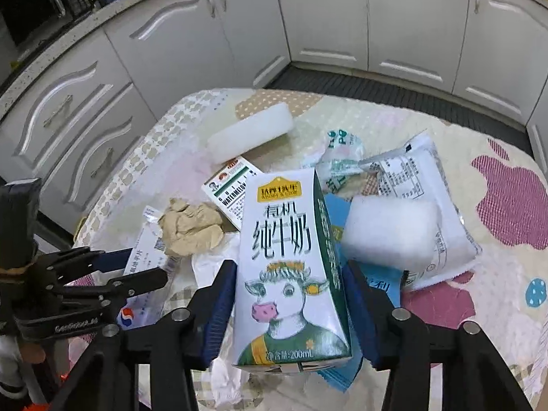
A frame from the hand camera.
From the camera's view, the white sponge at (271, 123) is on which side of the blue packet at (387, 279): left or right?
A. left
B. right
A.
Dragging a cursor across the photo from the left edge to the right edge, which would it pass first, the blue packet at (387, 279) or the white sponge?
A. the white sponge
B. the blue packet
A.
If the camera's far clipping plane were pulled steadily inward, which of the blue packet at (387, 279) or the white sponge would get clipped first?
A. the blue packet
B. the white sponge
B.
